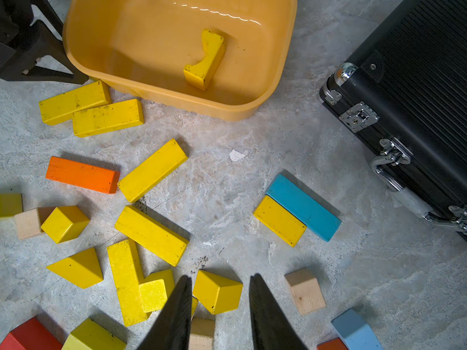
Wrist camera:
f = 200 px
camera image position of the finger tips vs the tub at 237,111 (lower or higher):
lower
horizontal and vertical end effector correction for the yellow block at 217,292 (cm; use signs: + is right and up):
[0.3, -12.0]
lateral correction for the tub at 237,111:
right
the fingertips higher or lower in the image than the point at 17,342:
higher
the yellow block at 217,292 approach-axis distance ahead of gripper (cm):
7.7
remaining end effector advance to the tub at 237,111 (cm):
14.2
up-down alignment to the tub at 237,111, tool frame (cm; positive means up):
5.1
